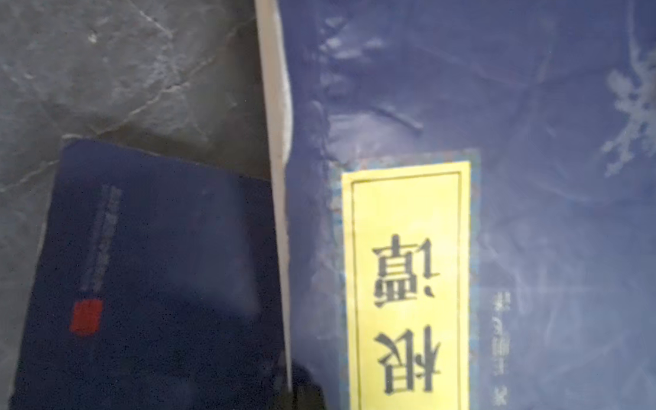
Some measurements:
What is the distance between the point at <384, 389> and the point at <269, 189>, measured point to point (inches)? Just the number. 2.0
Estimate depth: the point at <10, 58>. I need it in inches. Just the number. 3.5
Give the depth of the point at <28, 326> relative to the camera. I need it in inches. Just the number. 3.1
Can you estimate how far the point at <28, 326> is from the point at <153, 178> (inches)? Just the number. 1.5
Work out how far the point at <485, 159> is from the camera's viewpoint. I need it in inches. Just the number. 3.6
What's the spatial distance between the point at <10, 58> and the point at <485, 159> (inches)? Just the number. 4.5
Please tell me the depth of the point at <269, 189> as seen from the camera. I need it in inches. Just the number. 3.7
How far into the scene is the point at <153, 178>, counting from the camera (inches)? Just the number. 3.4
